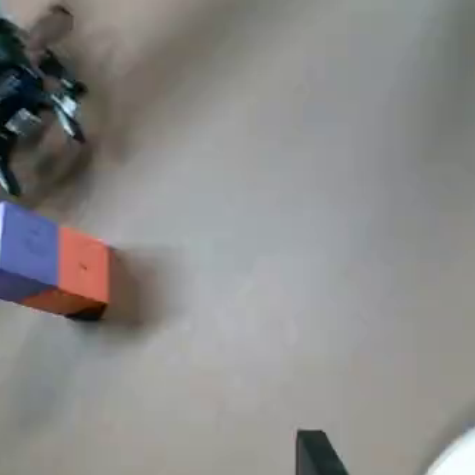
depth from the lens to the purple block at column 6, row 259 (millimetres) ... 429
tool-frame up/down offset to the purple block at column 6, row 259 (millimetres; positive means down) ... -9
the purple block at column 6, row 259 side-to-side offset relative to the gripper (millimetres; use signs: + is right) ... -119
